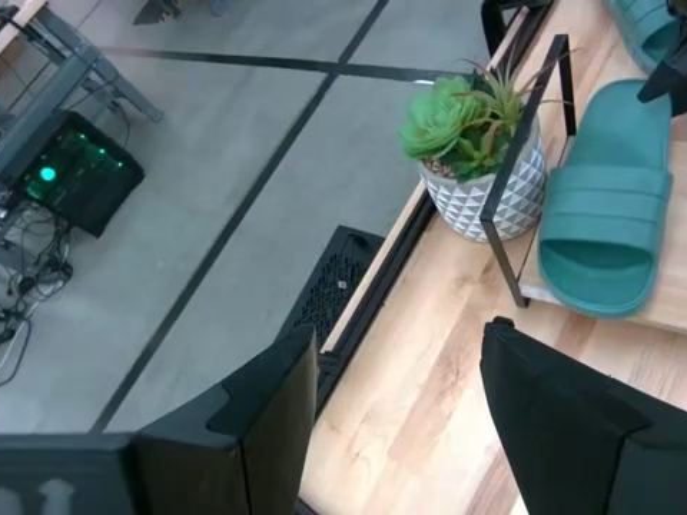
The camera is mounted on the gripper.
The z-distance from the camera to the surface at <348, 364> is 566 mm.
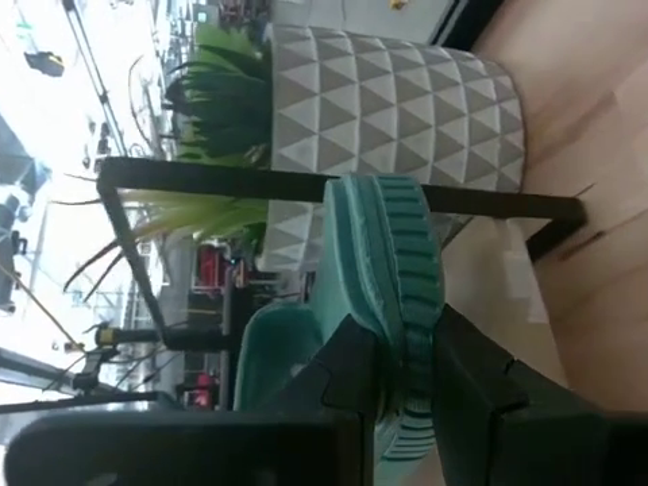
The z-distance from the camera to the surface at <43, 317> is 4155 mm.
